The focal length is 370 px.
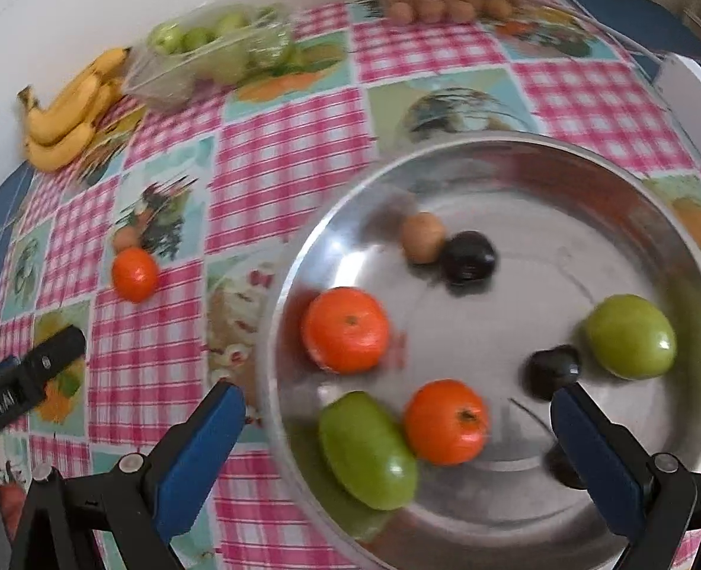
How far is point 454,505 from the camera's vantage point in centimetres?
14.6

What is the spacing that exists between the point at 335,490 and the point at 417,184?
0.159m

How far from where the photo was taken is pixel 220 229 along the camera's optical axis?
239 millimetres

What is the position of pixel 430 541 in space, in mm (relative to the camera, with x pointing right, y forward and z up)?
(33, 133, -118)

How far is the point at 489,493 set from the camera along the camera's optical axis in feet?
0.472

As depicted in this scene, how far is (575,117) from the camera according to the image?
205mm

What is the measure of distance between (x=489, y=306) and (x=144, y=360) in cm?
22.2

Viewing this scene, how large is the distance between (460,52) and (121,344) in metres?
0.353

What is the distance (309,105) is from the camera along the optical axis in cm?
26.3

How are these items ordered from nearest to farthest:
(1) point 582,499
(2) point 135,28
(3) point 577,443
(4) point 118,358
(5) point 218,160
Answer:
(3) point 577,443, (1) point 582,499, (4) point 118,358, (5) point 218,160, (2) point 135,28

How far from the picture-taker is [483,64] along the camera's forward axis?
9.44 inches

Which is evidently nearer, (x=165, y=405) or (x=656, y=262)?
(x=656, y=262)

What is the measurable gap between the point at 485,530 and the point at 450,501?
0.024 meters

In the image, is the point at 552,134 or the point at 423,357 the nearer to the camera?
the point at 423,357

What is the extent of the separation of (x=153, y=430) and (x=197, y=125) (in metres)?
0.255

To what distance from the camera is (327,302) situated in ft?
0.535

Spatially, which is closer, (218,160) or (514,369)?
(514,369)

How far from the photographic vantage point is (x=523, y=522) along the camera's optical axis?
0.434ft

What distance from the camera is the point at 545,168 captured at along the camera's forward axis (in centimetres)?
17.4

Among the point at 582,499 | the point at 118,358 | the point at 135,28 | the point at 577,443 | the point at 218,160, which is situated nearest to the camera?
the point at 577,443

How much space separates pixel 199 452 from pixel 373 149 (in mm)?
208

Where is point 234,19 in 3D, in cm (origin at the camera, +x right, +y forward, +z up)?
(-13.8, 30.9, 29.0)

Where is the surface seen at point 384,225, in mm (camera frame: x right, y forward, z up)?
(18, 196, 33)
